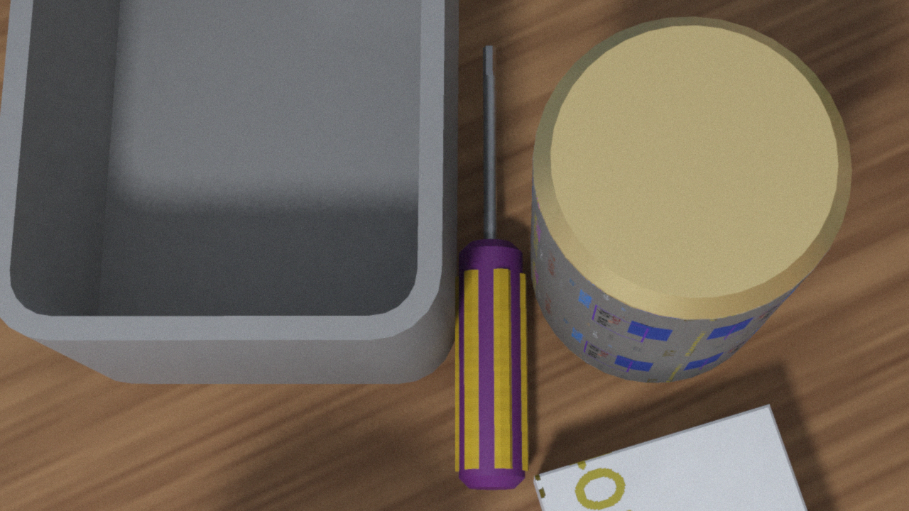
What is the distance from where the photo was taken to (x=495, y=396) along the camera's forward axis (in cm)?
39.3

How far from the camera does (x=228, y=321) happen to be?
34.4 cm

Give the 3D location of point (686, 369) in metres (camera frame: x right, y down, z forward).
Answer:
(0.066, 0.032, 0.385)

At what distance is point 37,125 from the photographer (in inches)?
14.56

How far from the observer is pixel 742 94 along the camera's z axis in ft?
1.04

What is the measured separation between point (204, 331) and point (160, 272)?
3.43 inches

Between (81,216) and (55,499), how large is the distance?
8.7 centimetres

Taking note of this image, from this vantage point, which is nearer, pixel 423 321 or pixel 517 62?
pixel 423 321

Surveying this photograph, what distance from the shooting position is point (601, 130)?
31.6 cm

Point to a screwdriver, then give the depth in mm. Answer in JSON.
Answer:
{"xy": [491, 337], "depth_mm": 397}

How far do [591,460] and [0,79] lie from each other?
9.05 inches

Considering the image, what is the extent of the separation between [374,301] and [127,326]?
3.72 inches

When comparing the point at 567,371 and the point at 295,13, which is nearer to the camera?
the point at 567,371

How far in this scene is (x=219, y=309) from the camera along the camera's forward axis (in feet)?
1.38

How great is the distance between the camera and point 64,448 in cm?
41.6

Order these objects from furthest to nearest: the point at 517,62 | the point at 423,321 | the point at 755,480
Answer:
the point at 517,62 > the point at 755,480 > the point at 423,321

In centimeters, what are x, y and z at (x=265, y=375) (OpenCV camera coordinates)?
(-5.6, 3.6, 40.1)

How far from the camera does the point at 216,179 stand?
431 millimetres
